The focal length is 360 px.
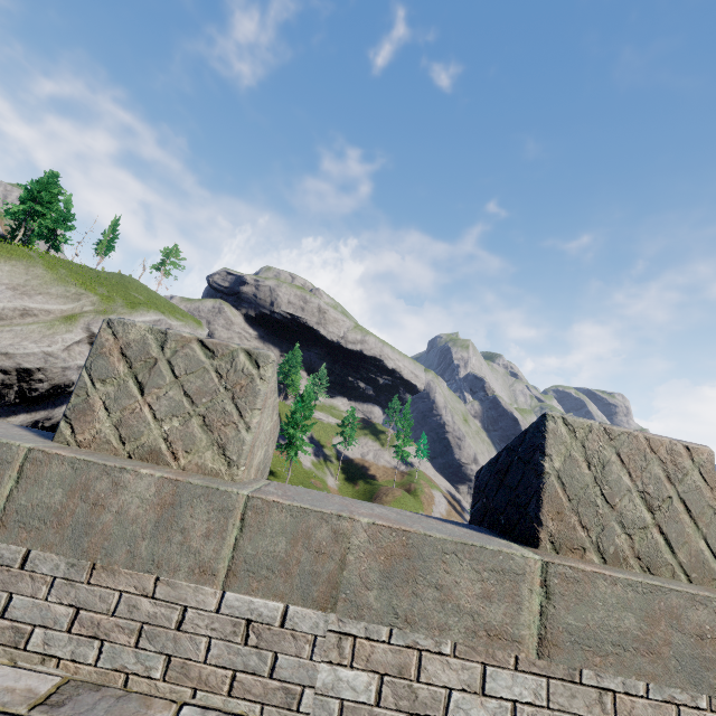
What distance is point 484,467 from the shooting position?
11.6 ft

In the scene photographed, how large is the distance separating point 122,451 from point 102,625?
102 cm

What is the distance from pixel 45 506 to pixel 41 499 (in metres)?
0.05

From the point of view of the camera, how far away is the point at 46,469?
2.14 m

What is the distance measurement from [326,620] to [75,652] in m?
1.36

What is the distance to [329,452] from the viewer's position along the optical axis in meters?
70.8

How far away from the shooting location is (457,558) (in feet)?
7.07

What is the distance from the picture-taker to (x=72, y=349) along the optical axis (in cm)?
3125

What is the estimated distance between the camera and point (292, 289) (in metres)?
78.2

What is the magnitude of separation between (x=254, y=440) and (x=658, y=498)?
9.85 feet

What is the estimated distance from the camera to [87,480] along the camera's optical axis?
2.14m

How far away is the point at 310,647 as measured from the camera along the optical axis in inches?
78.7

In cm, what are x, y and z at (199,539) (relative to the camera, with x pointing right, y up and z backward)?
(-93, -107, -210)

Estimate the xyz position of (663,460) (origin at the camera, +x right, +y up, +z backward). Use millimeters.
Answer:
(2292, -767, -2682)

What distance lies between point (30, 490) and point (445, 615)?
254 centimetres

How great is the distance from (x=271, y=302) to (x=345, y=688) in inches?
3040

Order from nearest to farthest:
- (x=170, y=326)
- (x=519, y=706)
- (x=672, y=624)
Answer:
(x=519, y=706) → (x=672, y=624) → (x=170, y=326)

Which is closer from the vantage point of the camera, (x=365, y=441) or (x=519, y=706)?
(x=519, y=706)

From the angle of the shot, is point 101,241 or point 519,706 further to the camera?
point 101,241

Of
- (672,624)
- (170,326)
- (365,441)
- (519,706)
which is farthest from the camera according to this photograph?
(365,441)

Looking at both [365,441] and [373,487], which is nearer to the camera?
[373,487]

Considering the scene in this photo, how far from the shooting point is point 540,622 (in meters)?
2.11

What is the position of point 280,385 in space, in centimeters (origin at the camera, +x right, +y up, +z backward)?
(-1706, -601, -7856)
